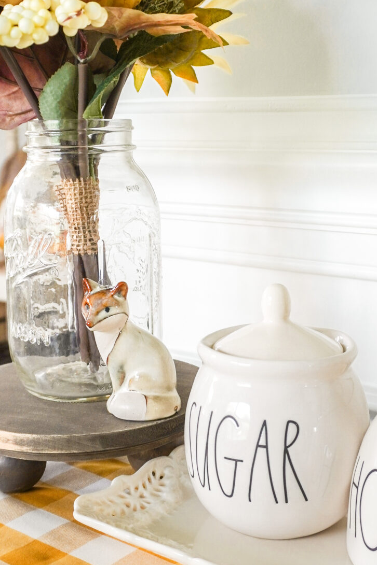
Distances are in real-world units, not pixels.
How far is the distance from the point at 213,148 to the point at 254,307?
18 centimetres

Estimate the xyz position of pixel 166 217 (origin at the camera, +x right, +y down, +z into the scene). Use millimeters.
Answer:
(-25, -75, 881)

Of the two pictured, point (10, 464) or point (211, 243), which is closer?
point (10, 464)

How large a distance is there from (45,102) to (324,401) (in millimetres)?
335

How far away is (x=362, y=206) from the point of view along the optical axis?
717 millimetres

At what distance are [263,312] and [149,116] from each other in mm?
425

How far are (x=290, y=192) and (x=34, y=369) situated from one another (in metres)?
0.31

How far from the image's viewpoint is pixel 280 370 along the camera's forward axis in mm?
500

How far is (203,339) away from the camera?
1.81 ft

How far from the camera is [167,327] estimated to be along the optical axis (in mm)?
909

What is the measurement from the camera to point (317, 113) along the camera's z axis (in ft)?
2.41

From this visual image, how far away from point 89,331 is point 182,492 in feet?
0.54

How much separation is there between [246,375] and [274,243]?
0.31m

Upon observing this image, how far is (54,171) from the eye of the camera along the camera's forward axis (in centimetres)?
67

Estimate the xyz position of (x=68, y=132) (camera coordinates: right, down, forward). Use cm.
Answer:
(-10, -13, 64)

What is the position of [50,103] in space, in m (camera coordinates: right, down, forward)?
(-0.12, -0.15, 0.63)

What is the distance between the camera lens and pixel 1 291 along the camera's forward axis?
116 inches

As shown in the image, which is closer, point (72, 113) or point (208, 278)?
point (72, 113)

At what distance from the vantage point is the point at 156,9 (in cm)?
62

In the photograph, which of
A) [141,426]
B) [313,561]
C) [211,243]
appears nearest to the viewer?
[313,561]

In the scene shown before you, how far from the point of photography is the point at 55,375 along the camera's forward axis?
0.69m

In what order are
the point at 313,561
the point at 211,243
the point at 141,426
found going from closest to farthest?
1. the point at 313,561
2. the point at 141,426
3. the point at 211,243

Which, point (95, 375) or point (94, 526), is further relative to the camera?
point (95, 375)
